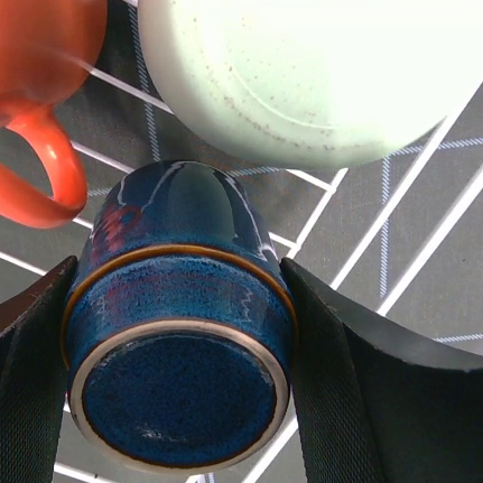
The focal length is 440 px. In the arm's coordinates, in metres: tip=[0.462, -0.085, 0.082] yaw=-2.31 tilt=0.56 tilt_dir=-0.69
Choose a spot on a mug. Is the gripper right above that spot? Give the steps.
Mug: pixel (179, 325)
Spot straight below the gripper: (179, 270)
Offset right in the image ≈ 0.002 m
Offset up in the image ≈ 0.015 m (measured in the arm's xy plane; from this camera angle, the point appears below the landing spot)
Image right, in the arm's axes = (cos(yaw), sin(yaw)) = (cos(-2.31), sin(-2.31)) = (-0.674, -0.739)
Image up, in the arm's axes = (-sin(yaw), cos(yaw)) = (0.739, -0.674)
Move = offset right × image right + offset up × image up = 0.002 × (-0.674, -0.739) + 0.015 × (0.739, -0.674) = (0.010, -0.012) m
Goal = tip + move = (0.462, -0.085) + (0.010, -0.012) = (0.472, -0.097) m
Distance to move = √(0.010² + (-0.012)²) = 0.016 m
Lined up (within 0.02 m)? 0.016 < 0.02, so yes
